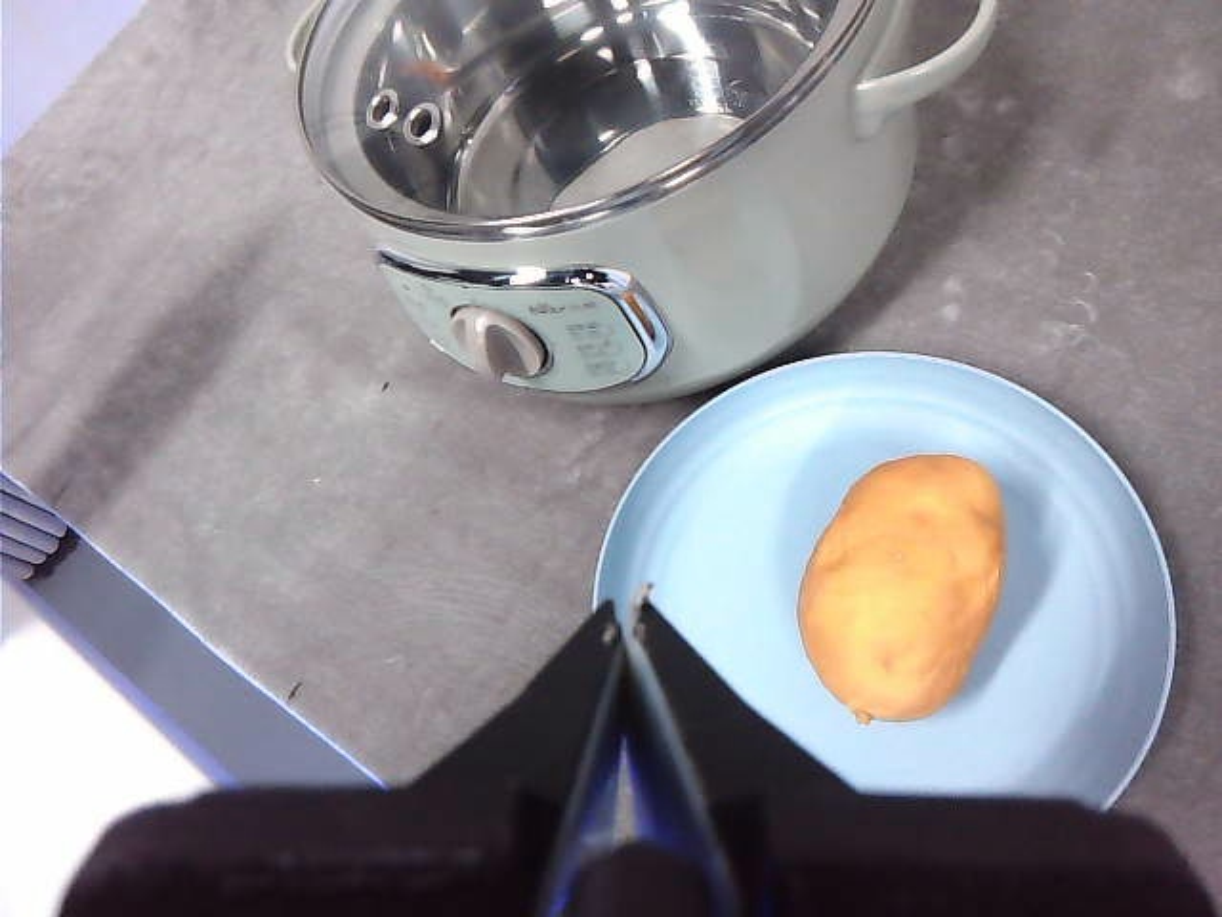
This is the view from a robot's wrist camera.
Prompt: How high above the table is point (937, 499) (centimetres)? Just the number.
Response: 5.8

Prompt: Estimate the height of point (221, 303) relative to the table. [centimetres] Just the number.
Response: 0.0

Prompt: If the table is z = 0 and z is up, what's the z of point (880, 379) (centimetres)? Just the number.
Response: 1.8

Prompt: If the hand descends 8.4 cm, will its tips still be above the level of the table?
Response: yep

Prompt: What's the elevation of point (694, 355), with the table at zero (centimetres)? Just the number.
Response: 5.2

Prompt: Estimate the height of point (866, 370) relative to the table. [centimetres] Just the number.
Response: 2.1

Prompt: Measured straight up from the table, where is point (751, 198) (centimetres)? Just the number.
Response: 11.2

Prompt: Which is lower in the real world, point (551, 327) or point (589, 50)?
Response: point (589, 50)

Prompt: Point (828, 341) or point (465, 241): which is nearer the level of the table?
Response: point (828, 341)

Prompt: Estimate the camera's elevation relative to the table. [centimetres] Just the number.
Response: 33.6

